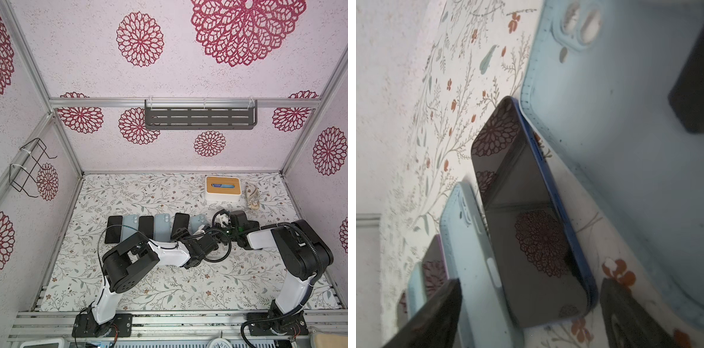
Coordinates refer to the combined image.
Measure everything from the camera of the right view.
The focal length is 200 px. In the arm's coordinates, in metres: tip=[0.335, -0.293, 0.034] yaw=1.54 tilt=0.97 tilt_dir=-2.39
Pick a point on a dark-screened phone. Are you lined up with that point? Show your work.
Dark-screened phone: pixel (528, 221)
Where the gripper would land if it went straight down: (561, 278)
Error right in the image: about -0.026 m
Error up in the image: about 0.027 m
Image right, in the arm's axes = (cos(yaw), sin(yaw)) = (cos(1.54), sin(1.54)) = (0.031, 1.000)
Image up, in the arm's axes = (-sin(yaw), cos(yaw)) = (-1.000, 0.031)
Move = error right * image right + error up * image up = -0.026 * (0.031, 1.000) + 0.027 * (-1.000, 0.031) = (-0.028, -0.025) m
Target = tip + move = (0.335, -0.293) + (-0.028, -0.025) = (0.307, -0.318) m
Distance to move = sqrt((-0.028)^2 + (-0.025)^2) = 0.038 m
Lined up (within 0.02 m)? 0.038 >= 0.02, so no
